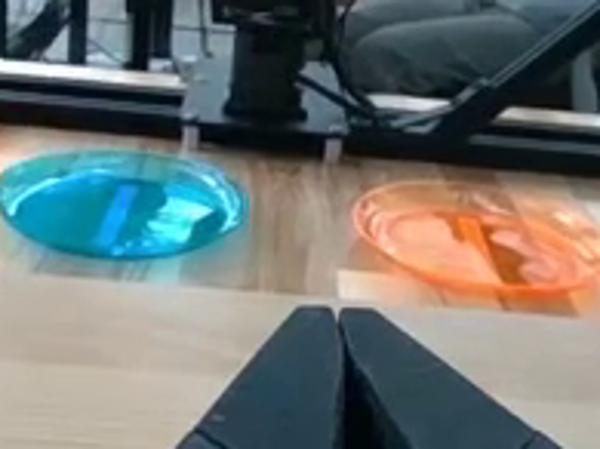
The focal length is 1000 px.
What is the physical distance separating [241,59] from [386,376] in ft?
2.279

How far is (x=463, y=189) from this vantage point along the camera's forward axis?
736mm

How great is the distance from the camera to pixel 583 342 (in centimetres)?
44.0

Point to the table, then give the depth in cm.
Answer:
(189, 358), 39.1 cm

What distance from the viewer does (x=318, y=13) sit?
2.432 ft

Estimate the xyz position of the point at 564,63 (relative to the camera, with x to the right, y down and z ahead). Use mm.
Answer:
(199, -123, 760)

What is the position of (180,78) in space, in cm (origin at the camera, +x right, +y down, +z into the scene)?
(-10.7, -13.0, 87.9)

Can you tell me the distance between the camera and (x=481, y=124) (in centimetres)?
79.2

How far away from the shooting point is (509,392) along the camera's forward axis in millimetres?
397

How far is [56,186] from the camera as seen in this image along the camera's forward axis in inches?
25.17

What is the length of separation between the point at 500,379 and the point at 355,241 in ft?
0.802

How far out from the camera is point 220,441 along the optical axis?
0.073 m

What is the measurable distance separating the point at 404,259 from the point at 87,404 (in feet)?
0.974

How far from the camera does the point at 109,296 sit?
42.8 centimetres
